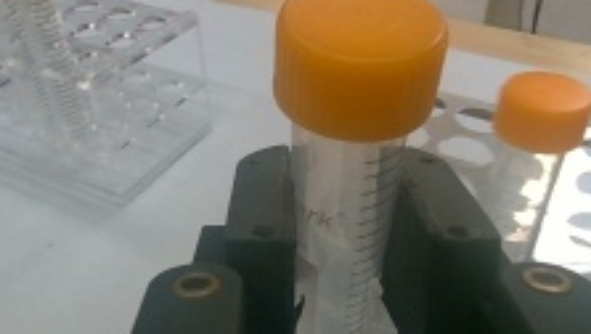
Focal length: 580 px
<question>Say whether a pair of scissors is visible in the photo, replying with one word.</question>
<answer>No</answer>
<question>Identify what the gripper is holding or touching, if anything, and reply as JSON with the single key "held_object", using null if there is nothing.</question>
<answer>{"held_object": "clear tube with an orange screw cap"}</answer>
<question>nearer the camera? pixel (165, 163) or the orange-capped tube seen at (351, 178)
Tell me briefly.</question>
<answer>Closer: the orange-capped tube seen at (351, 178)</answer>
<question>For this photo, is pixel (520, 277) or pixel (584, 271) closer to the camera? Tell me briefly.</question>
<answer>Pixel (520, 277), I think.</answer>
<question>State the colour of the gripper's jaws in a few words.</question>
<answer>Black or dark grey</answer>
